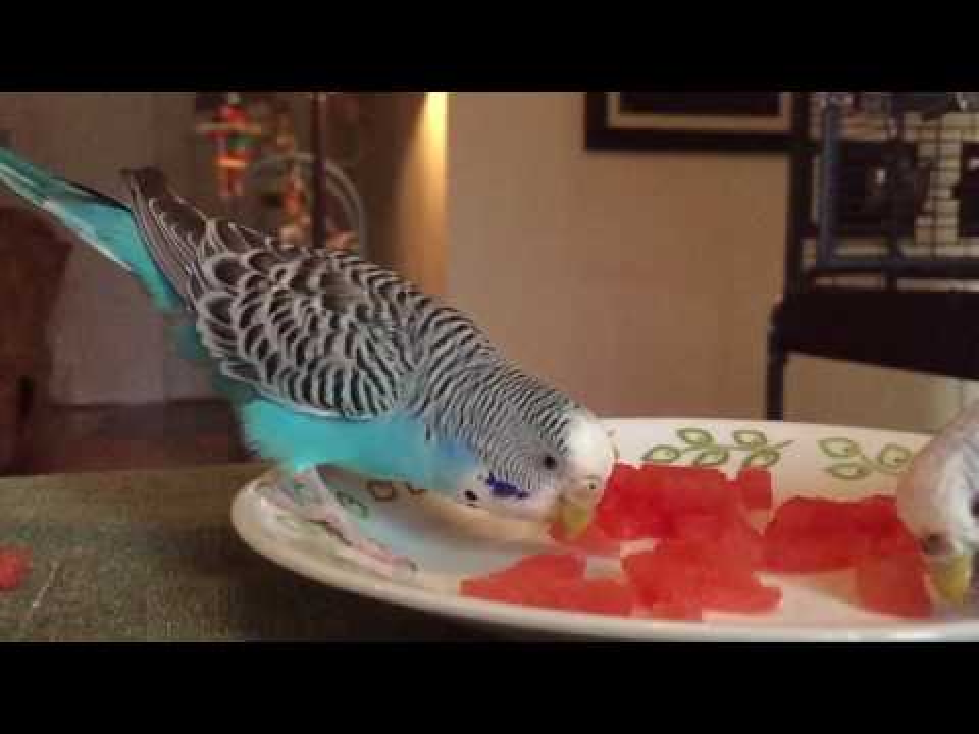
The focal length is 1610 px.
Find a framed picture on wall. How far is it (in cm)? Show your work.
Location: (688, 121)
Edge pixels: (586, 121), (790, 121)
Size in pixels = 790 - 586 = 204 px
Physical size ≈ 40.0 cm
Distance = focal length · physical size / size in pixels = 1610 · 40.0 / 204 = 315.7 cm
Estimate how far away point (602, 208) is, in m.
3.182
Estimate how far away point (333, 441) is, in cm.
133.5
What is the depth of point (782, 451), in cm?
144.0
